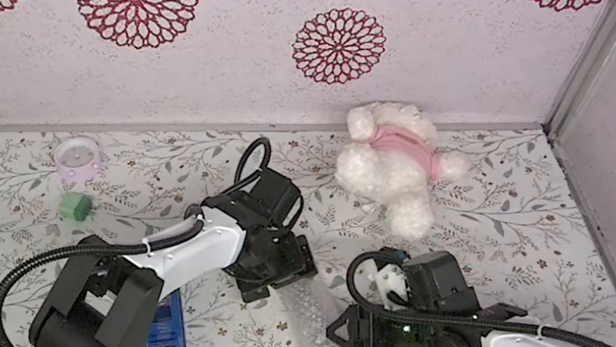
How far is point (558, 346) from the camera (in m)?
0.577
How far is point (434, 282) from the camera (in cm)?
72.7
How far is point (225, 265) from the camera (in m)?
0.726
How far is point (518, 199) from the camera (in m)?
1.132
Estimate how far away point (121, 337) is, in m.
0.556
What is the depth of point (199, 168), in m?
1.180
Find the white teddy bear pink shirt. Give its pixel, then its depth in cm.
(392, 170), 105.4 cm
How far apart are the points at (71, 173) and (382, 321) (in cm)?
61.1
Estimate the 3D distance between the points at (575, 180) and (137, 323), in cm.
101.9
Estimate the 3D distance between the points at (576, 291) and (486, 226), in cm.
17.3
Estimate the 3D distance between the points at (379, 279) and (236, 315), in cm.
24.6
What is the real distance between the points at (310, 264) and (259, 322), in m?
0.140
